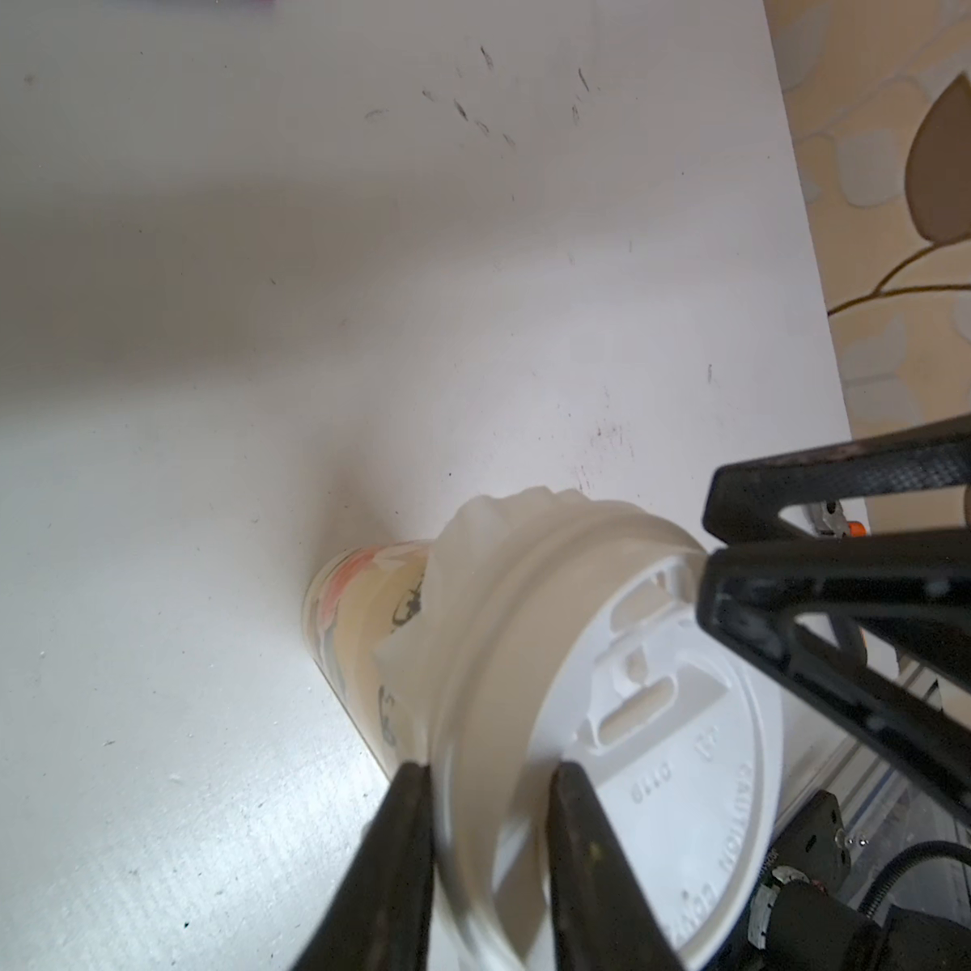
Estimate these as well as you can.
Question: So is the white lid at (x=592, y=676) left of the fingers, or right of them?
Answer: right

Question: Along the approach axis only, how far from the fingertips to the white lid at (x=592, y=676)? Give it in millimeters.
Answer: 8

